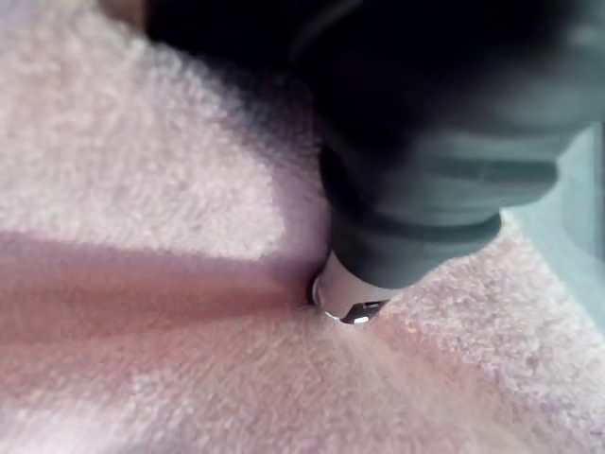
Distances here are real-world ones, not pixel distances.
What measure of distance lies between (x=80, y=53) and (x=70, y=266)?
0.210ft

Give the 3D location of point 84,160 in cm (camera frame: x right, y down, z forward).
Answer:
(-6.9, -2.3, 8.7)

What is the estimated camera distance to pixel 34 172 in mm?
85

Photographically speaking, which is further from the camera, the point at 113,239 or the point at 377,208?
the point at 113,239

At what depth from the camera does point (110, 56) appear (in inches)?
3.40

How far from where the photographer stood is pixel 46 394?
0.069 metres

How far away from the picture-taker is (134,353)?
0.262 ft

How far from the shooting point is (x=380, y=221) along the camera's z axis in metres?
0.069

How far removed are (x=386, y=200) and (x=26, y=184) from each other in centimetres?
10.5

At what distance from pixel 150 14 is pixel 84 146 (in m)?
0.046

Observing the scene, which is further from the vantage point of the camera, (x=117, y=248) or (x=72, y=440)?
(x=117, y=248)

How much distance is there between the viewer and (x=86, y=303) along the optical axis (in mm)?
84

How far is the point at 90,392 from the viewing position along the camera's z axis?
0.073 metres

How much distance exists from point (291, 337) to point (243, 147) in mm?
63

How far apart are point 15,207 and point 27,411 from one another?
0.058 m

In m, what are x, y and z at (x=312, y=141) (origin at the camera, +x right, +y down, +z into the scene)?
(0.000, -0.033, 0.100)

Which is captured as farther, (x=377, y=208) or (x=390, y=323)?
(x=390, y=323)

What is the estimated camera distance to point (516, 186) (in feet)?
0.206

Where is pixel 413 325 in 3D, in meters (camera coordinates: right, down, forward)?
(0.036, 0.032, 0.102)

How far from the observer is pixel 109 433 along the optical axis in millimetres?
71
